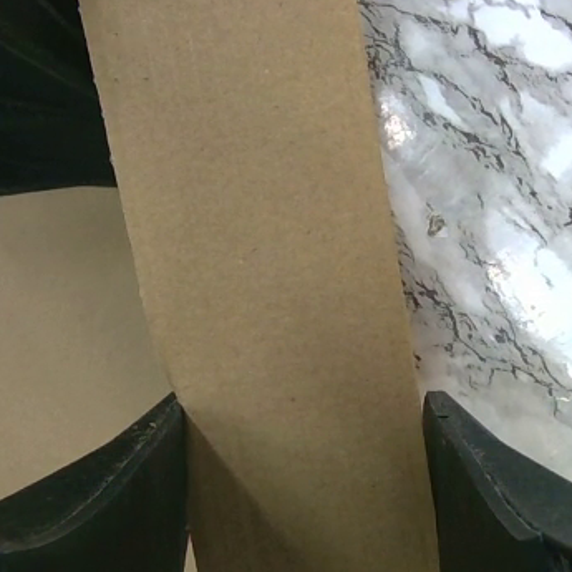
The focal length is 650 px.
(1) Please estimate the fingertips' distance from the cardboard at (229, 50). Report lengths in cm.
Solution: roughly 8 cm
